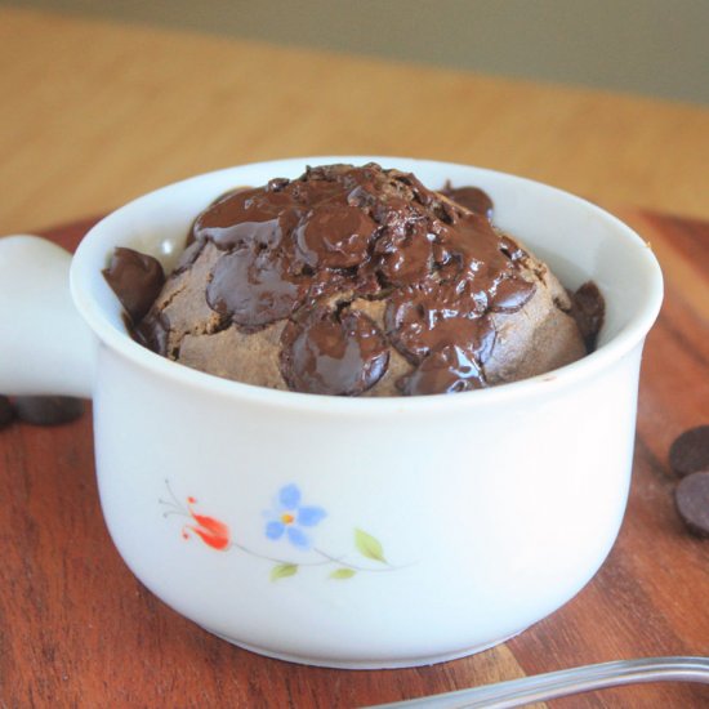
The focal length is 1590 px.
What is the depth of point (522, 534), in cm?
27.4
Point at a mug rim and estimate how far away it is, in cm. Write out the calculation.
Pixel: (369, 402)
Edges: (85, 320), (652, 320)
Apparent size = 652 - 85 = 567 px
Physical size ~ 9.4 cm
Distance = focal length * physical size / apparent size = 1590 * 9.4 / 567 = 26.4 cm
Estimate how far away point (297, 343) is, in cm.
28.1
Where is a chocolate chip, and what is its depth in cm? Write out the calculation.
Pixel: (134, 280)
Edges: (121, 246), (145, 313)
Apparent size = sqrt((145 - 121)**2 + (313 - 246)**2) = 71 px
Physical size ~ 1.4 cm
Distance = focal length * physical size / apparent size = 1590 * 1.4 / 71 = 31.4 cm
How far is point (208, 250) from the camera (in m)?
0.306
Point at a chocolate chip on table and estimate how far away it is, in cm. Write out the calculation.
Pixel: (48, 409)
Edges: (14, 409), (83, 409)
Apparent size = 83 - 14 = 69 px
Physical size ~ 1.5 cm
Distance = focal length * physical size / apparent size = 1590 * 1.5 / 69 = 34.6 cm
